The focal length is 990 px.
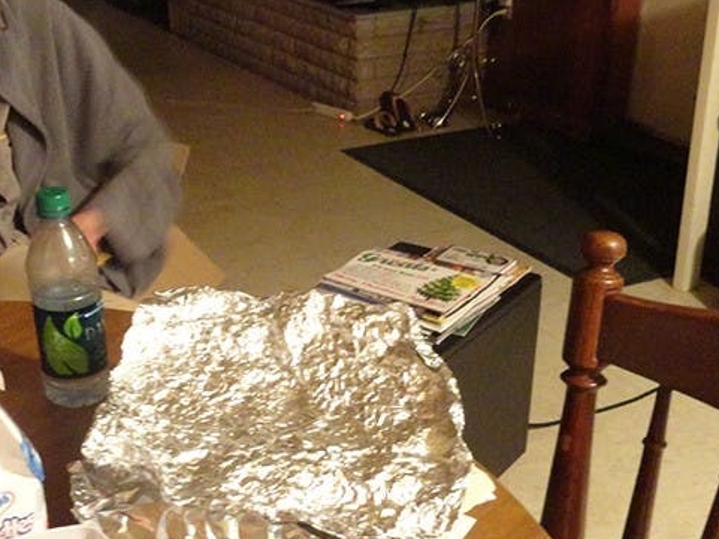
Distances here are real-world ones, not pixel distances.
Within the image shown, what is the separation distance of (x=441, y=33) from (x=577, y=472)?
143 inches

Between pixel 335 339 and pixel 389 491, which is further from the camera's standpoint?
pixel 335 339

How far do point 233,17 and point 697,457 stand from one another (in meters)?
3.77

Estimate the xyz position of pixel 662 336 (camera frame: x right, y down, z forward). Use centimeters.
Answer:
(24, 6, 82)

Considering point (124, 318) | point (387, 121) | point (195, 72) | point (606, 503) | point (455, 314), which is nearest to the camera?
point (124, 318)

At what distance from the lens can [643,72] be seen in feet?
12.4

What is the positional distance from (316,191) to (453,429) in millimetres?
2708

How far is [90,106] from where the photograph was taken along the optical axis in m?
1.59

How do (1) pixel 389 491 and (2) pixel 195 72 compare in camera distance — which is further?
(2) pixel 195 72

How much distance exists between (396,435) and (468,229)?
7.64ft

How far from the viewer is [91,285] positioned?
1057mm

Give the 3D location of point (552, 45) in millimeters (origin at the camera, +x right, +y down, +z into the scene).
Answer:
(744, -870, 4074)

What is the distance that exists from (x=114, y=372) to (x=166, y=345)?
6 centimetres

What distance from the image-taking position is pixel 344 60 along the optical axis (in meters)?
4.29

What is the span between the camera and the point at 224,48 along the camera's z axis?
5.30m

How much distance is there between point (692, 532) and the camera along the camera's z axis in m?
1.79

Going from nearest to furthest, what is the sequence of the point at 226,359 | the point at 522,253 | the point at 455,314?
the point at 226,359
the point at 455,314
the point at 522,253

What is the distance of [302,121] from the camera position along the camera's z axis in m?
4.30

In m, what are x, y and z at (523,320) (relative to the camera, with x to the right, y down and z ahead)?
(0.28, 0.09, 1.73)

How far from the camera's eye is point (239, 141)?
4.08m

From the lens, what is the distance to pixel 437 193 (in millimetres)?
3409

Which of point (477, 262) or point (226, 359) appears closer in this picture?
point (226, 359)

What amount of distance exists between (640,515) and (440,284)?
574 mm
